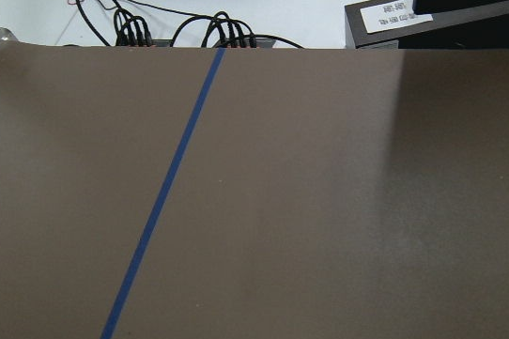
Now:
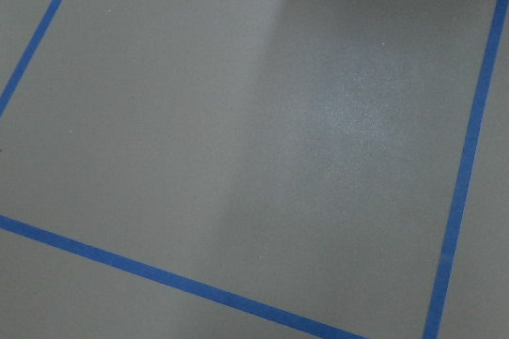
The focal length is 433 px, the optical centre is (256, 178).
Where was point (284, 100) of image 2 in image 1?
[411, 248]
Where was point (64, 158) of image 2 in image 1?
[194, 335]
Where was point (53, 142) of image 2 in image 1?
[182, 319]
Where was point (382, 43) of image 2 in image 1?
[499, 179]
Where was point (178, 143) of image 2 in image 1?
[310, 307]
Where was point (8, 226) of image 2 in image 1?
out of view
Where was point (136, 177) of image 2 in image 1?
out of view
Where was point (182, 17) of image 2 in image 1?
[290, 178]
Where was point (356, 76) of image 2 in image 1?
[481, 215]
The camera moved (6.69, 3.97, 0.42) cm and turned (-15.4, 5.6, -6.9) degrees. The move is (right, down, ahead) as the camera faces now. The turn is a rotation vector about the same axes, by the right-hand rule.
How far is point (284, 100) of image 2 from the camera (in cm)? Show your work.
In image 1: (411, 248)
Lens distortion: small
Without the rotation = (411, 248) rotated by (15.4, -5.6, 6.9) degrees = (361, 146)
Disparity in x = 361 − 284 = 77 px
Pixels from centre = 361 − 256 = 105 px
Depth = (focal length × move right − pixels from centre × move ahead) ÷ disparity = (433 × 6.69 − 105 × 0.42) ÷ 77 = (2896.77 − 44.1) ÷ 77 = 2852.67 ÷ 77 = 37.0 cm
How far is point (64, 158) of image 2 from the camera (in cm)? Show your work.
In image 1: (194, 335)
Lens distortion: small
Without the rotation = (194, 335) rotated by (15.4, -5.6, 6.9) degrees = (144, 204)
Disparity in x = 144 − 64 = 80 px
Pixels from centre = 144 − 256 = -112 px
Depth = (focal length × move right − pixels from centre × move ahead) ÷ disparity = (433 × 6.69 − (-112) × 0.42) ÷ 80 = (2896.77 − (-47.04)) ÷ 80 = 2943.81 ÷ 80 = 36.8 cm
